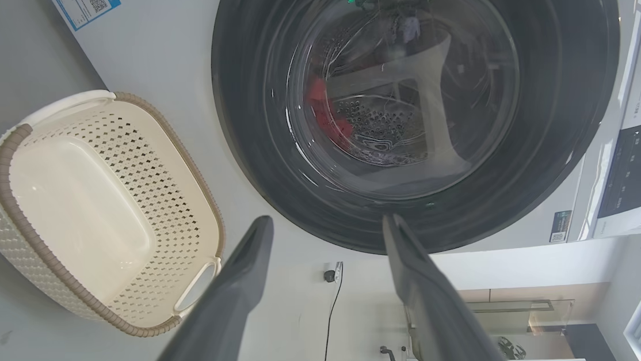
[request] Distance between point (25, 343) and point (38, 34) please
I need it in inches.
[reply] approximately 15.4 inches
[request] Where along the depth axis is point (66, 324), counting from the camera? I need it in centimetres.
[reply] approximately 37.0 centimetres
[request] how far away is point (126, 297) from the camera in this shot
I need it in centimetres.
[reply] approximately 36.8 centimetres
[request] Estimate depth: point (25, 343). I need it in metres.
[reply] approximately 0.321 metres
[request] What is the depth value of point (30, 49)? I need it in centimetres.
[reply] approximately 35.5 centimetres
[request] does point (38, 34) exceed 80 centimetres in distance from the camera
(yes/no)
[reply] no
